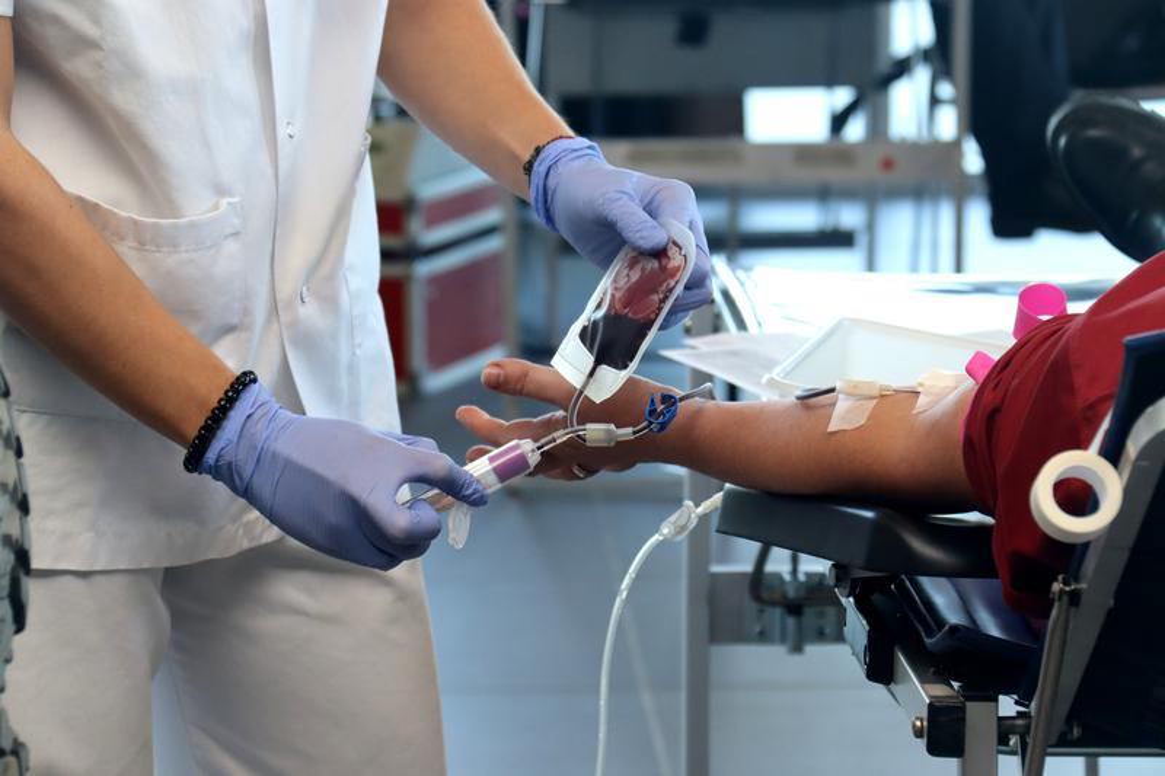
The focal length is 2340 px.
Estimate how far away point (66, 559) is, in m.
1.467
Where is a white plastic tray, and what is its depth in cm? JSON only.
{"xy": [874, 355], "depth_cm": 186.6}
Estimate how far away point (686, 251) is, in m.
1.587
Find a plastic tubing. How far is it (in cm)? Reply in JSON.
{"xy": [621, 600], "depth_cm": 165.3}
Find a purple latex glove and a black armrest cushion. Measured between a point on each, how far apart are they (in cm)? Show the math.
Purple latex glove: at (335, 479), depth ≈ 142.5 cm
Black armrest cushion: at (862, 535), depth ≈ 148.4 cm
Offset in the image plane ≈ 33.0 cm
Depth offset = 148.4 − 142.5 = 5.9 cm
Total distance = √(offset in the image plane² + depth offset²) = √(33.0² + 5.9²) = 33.5 cm
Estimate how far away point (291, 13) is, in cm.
154.6
